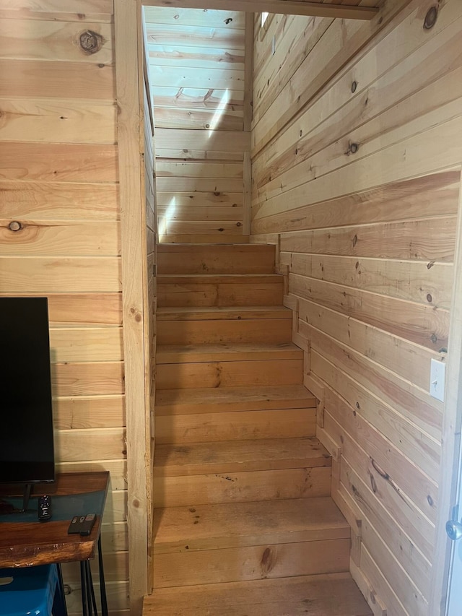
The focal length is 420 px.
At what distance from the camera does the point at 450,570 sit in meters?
1.12

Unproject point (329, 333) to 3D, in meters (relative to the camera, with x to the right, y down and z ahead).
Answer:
(0.48, 0.12, 2.07)

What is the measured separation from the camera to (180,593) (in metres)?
1.68

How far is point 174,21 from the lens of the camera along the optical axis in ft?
13.0

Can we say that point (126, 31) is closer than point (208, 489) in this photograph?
Yes

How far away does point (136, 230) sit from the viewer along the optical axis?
1436 millimetres

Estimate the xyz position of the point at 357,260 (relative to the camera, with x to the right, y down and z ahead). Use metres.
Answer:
(0.52, -0.20, 1.73)

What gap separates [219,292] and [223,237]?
4.82 ft

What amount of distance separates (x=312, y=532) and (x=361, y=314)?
0.95 metres

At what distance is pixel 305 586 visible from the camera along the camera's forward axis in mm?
1733

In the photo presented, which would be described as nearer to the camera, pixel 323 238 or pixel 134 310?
pixel 134 310

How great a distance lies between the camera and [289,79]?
9.14 feet

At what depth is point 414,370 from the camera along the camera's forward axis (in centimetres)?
131

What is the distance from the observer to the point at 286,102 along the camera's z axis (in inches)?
111

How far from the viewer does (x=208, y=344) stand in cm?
264

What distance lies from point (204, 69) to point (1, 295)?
3.55m

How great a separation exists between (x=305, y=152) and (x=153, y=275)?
3.83 feet

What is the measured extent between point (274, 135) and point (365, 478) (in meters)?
2.50

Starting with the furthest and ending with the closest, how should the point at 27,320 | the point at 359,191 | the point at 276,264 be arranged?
the point at 276,264
the point at 359,191
the point at 27,320

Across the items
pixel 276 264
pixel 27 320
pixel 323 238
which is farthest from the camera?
pixel 276 264

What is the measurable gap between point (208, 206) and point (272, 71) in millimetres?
1389

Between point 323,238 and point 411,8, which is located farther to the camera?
point 323,238

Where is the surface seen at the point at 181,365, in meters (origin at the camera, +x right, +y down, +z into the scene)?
(-0.28, 0.32, 2.39)
